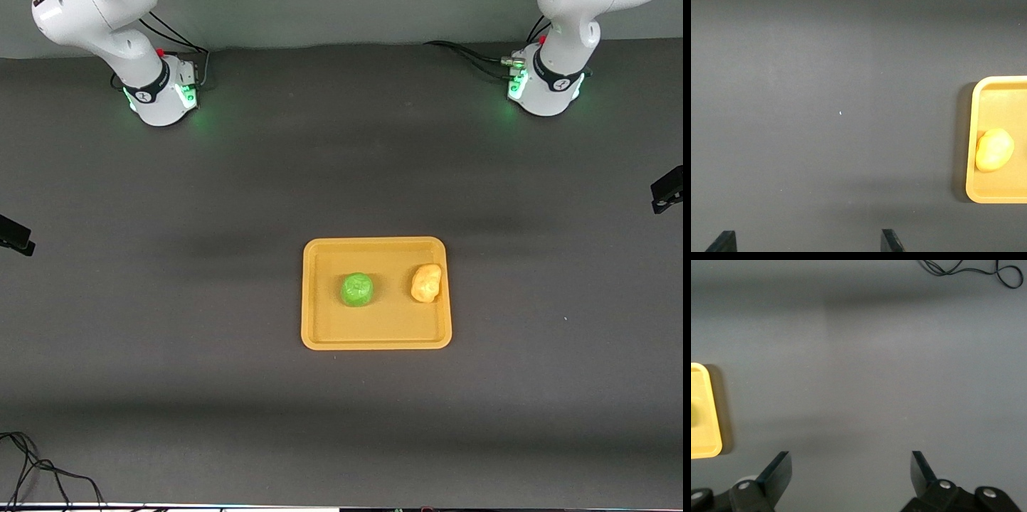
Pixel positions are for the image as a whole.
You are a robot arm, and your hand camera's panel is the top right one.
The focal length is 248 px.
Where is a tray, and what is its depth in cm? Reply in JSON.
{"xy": [973, 187], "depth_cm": 51.6}
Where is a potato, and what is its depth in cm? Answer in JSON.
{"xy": [993, 150], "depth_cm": 47.9}
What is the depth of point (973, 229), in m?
0.559
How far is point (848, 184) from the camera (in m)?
0.558
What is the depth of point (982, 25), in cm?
49.8
